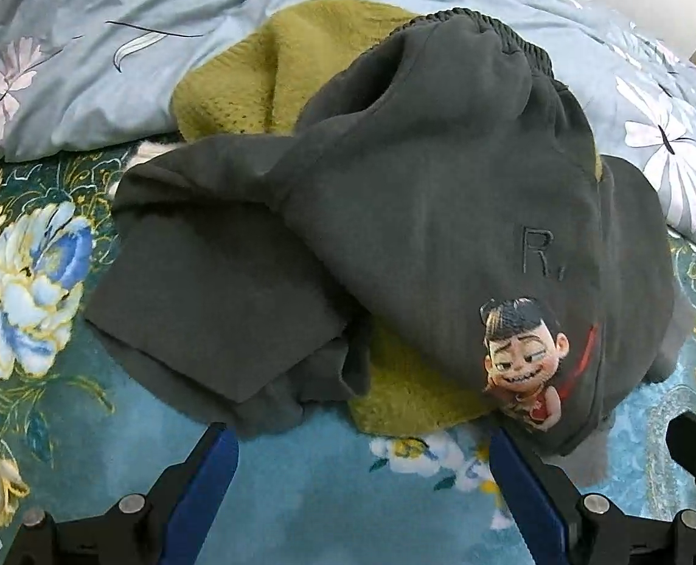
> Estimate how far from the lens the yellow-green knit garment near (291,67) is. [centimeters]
About 23.2 cm.
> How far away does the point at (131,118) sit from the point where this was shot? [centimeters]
Somewhere near 29.7 cm.
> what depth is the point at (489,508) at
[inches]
Somewhere near 8.1 in.
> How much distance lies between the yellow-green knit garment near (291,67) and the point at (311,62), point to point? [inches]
Roughly 0.6 in.
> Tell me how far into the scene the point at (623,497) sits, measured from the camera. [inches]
I'd estimate 7.9 in.
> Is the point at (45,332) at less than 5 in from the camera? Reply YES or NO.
NO
